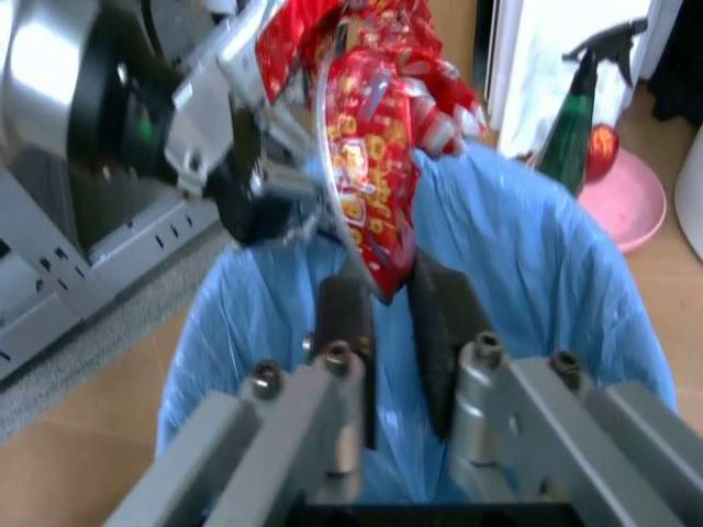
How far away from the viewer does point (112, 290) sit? I'd estimate 25.4in.
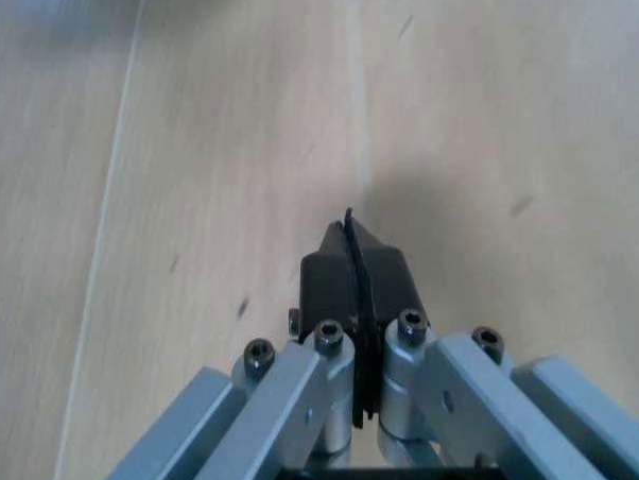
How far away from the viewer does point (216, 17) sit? I'd estimate 9.1in.
